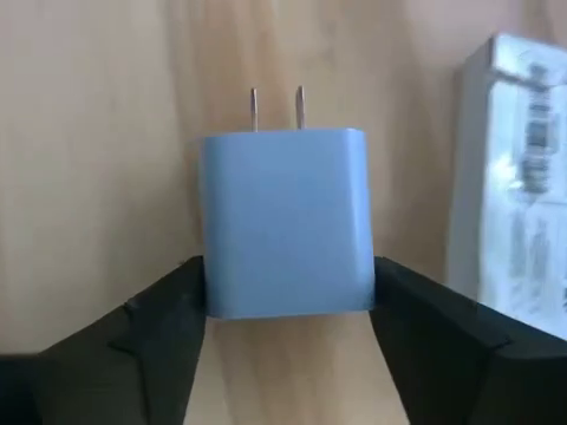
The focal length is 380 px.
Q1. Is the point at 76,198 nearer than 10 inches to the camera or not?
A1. Yes.

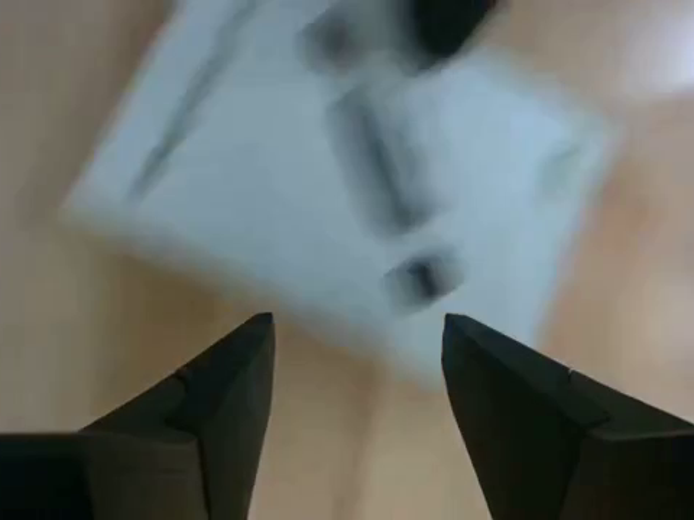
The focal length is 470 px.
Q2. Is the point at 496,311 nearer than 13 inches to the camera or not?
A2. Yes.

